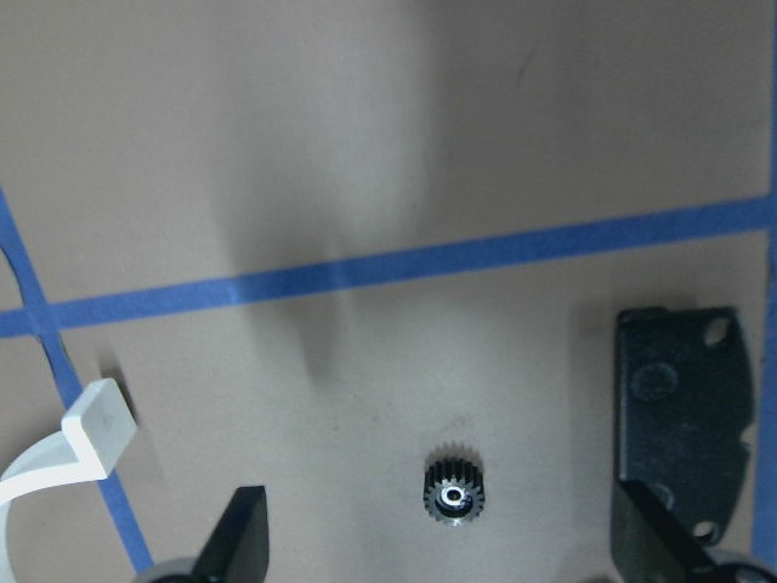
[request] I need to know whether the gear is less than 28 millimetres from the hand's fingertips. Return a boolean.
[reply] false
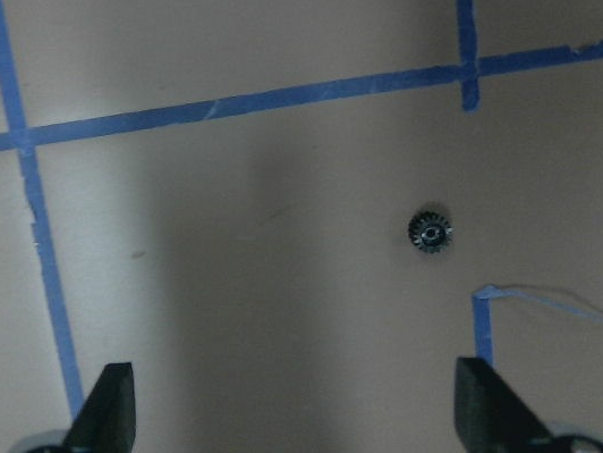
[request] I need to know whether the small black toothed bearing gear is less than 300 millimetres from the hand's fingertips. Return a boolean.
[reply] true
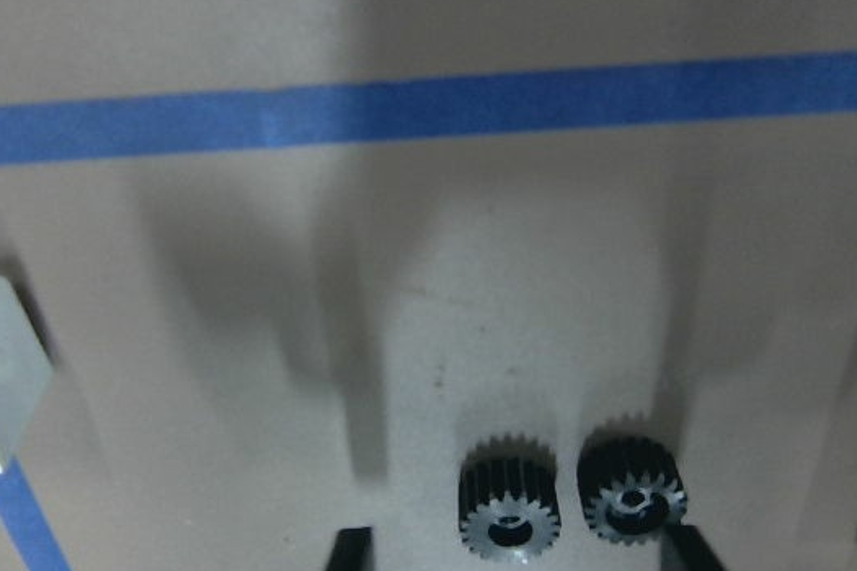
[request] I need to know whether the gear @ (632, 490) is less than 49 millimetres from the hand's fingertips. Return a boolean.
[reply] true
